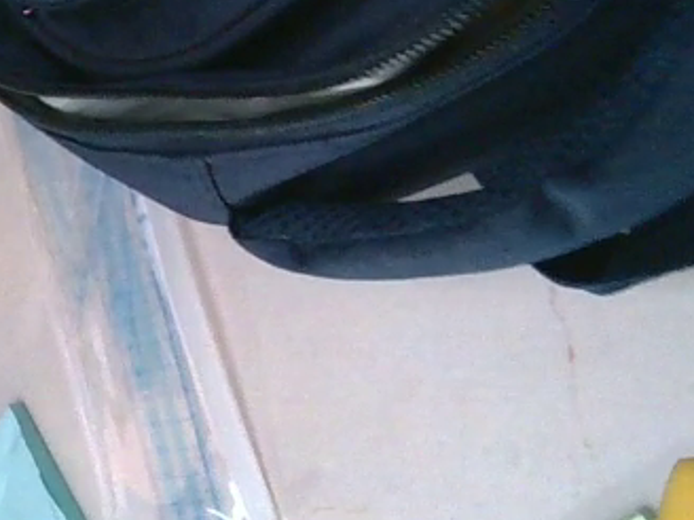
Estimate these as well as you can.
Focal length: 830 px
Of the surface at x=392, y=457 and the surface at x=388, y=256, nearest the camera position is the surface at x=388, y=256.
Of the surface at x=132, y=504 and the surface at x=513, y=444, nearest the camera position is the surface at x=513, y=444.
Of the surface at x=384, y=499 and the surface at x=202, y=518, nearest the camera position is the surface at x=384, y=499.
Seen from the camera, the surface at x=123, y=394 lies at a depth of 0.321 m.
